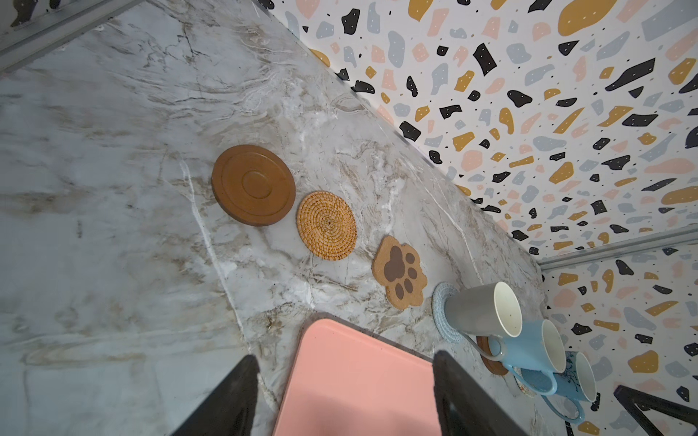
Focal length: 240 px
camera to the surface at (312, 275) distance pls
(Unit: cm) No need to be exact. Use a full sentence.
The camera sees the surface at (312, 275) at a depth of 35cm.
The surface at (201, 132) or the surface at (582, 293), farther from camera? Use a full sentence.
Ranking the surface at (201, 132) and the surface at (582, 293) by depth, the farther comes out as the surface at (582, 293).
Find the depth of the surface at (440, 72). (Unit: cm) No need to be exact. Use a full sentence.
The photo places the surface at (440, 72) at a depth of 50cm.
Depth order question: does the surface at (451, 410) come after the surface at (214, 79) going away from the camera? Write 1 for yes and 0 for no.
0
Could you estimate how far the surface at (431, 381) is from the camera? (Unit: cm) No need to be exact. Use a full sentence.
The surface at (431, 381) lies at roughly 40cm from the camera.
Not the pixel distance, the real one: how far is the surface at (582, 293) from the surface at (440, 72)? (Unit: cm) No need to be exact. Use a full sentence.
The distance separating the surface at (582, 293) and the surface at (440, 72) is roughly 75cm.
